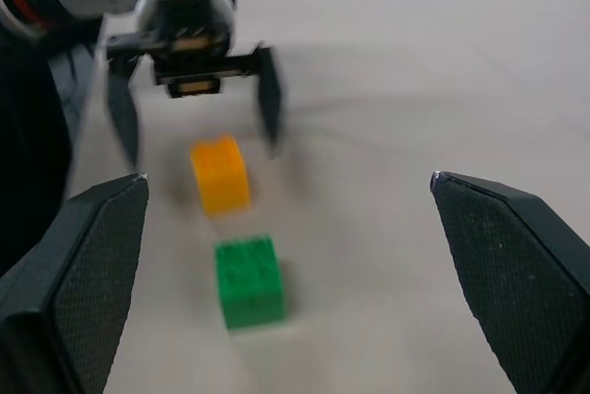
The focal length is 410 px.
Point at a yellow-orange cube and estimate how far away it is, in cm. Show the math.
Pixel: (220, 174)
Endpoints: (212, 140), (230, 212)
Size in pixels = √((230 − 212)² + (212 − 140)²) = 74 px
True size ≈ 4.8 cm
Distance from the camera = focal length × true size ÷ size in pixels = 410 × 4.8 ÷ 74 = 26.6 cm
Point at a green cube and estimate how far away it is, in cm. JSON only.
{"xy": [251, 281], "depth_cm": 18.7}
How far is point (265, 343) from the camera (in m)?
0.20
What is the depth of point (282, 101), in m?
0.27
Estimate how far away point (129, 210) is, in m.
0.09
